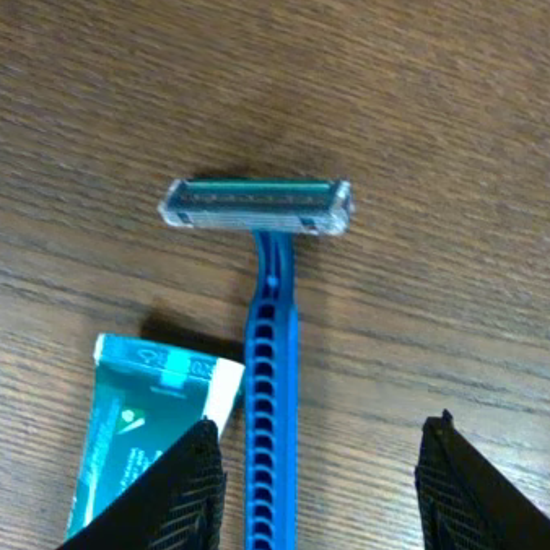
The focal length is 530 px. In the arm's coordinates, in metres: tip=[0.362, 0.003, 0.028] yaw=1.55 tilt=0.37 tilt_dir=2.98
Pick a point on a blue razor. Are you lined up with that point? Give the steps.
Blue razor: pixel (279, 209)
Where the gripper would land: (312, 380)
Offset right in the picture ~ -0.008 m
Offset up in the picture ~ 0.043 m
Picture right, in the arm's axes = (cos(yaw), sin(yaw)) = (cos(1.55), sin(1.55)) = (0.021, 1.000)
Picture up, in the arm's axes = (-sin(yaw), cos(yaw)) = (-1.000, 0.021)
Move = offset right * picture right + offset up * picture up = -0.008 * (0.021, 1.000) + 0.043 * (-1.000, 0.021) = (-0.043, -0.007) m
New position = tip + move = (0.362, 0.003) + (-0.043, -0.007) = (0.319, -0.004) m
Distance to move = sqrt((-0.043)**2 + (-0.007)**2) = 0.044 m
Lined up (within 0.02 m)? 0.044 >= 0.02, so no
